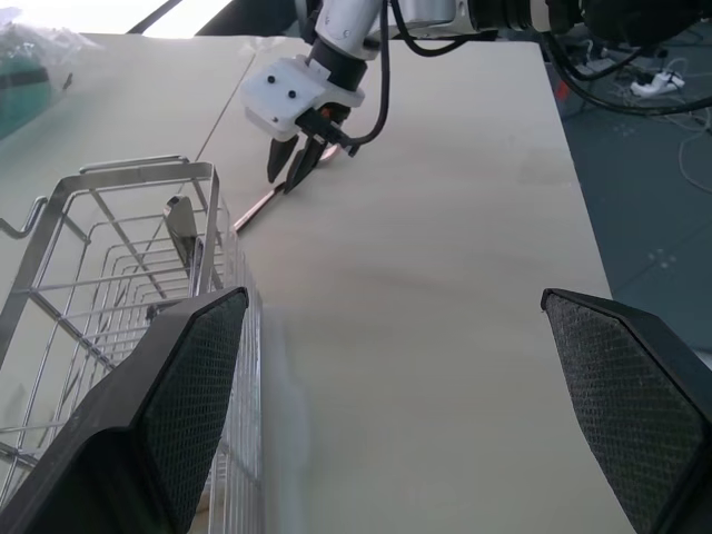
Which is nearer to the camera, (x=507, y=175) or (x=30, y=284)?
(x=30, y=284)

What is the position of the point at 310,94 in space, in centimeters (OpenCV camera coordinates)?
(-3.2, -12.7, 31.2)

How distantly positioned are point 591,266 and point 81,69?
0.661 metres

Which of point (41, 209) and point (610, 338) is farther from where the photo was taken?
point (41, 209)

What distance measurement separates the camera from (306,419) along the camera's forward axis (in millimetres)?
274

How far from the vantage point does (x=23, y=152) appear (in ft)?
1.536

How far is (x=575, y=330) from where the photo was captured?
8.8cm

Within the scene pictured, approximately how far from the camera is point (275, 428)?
0.270m

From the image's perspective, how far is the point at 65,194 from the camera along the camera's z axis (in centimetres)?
22.7

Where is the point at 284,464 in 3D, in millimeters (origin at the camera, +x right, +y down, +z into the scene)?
(-42, 114, 257)

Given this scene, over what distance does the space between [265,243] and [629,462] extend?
32.5 cm

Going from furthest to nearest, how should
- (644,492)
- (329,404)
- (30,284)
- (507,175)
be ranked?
(507,175) > (329,404) > (30,284) > (644,492)

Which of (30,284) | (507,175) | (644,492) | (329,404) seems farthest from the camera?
(507,175)

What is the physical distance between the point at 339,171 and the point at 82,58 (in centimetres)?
38.8

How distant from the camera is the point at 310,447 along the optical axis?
0.264m

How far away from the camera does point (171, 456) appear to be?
64 millimetres

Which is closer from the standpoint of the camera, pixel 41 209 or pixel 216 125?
pixel 41 209

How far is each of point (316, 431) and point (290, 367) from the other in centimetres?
4.7

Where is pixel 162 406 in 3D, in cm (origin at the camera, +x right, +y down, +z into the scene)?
(-2.7, 1.9, 6.2)

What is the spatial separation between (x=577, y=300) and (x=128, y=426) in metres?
0.081

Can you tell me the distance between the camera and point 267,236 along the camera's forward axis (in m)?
0.373

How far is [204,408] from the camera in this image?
0.249 feet

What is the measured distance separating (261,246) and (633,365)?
32.3cm
